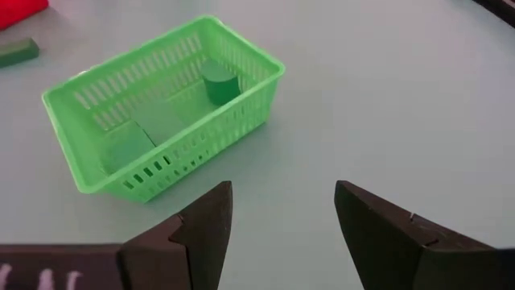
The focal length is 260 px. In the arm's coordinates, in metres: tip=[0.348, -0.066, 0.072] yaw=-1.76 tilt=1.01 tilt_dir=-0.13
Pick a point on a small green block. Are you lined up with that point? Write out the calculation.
Small green block: at (20, 51)
Where the gripper would land if lowered straight down: (286, 245)
Gap right in the picture ≈ -0.299 m
Gap up in the picture ≈ 0.223 m
Picture right, in the arm's axes = (cos(yaw), sin(yaw)) = (cos(-1.76), sin(-1.76)) = (-0.188, -0.982)
Picture up, in the arm's axes = (-sin(yaw), cos(yaw)) = (0.982, -0.188)
Move = gap right * picture right + gap up * picture up = -0.299 * (-0.188, -0.982) + 0.223 * (0.982, -0.188) = (0.275, 0.252) m
Target = tip + move = (0.348, -0.066) + (0.275, 0.252) = (0.623, 0.186) m
Length of the move = sqrt(0.275^2 + 0.252^2) = 0.373 m
Lined up (within 0.02 m)? 0.373 >= 0.02, so no
